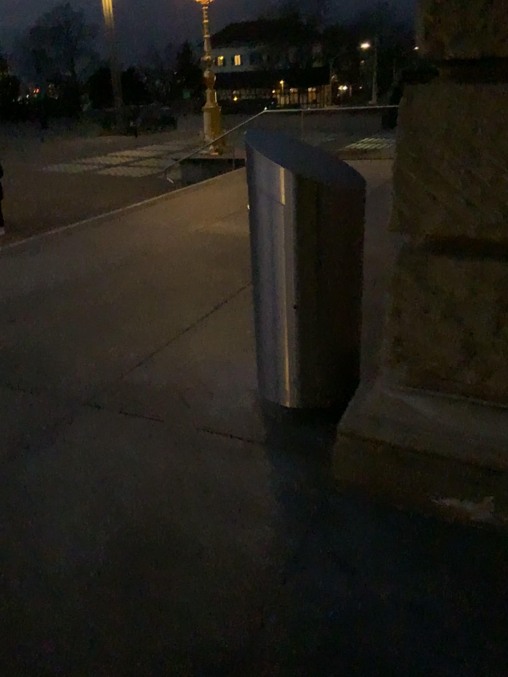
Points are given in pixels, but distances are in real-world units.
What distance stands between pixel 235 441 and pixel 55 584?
94cm

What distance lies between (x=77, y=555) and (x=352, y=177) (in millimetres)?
1765

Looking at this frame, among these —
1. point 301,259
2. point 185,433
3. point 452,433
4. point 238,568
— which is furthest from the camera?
point 185,433

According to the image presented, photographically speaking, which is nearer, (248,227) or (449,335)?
(449,335)

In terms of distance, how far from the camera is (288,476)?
2262 mm

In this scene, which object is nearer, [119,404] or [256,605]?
[256,605]

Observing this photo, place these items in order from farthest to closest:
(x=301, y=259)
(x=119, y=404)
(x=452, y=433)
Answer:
(x=119, y=404) → (x=301, y=259) → (x=452, y=433)

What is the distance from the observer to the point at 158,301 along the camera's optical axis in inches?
162

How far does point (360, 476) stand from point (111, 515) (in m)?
0.94

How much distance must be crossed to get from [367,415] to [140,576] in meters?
0.97

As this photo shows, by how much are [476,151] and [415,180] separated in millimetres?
191

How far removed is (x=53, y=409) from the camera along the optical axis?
2.81 metres

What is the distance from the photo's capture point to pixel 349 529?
198cm

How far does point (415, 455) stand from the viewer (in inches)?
79.4

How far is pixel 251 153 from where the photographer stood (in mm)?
2305

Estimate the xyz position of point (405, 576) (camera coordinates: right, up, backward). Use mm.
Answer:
(482, -778, -1786)

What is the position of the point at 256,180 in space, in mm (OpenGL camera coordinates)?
(15, 614, -2285)

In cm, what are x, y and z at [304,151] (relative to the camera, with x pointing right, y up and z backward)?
(21, 74, -233)

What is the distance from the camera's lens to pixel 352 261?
7.80 ft

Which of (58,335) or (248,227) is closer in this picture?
(248,227)

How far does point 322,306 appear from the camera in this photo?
2412 mm

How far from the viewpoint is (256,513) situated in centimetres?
208

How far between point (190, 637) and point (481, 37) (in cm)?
187
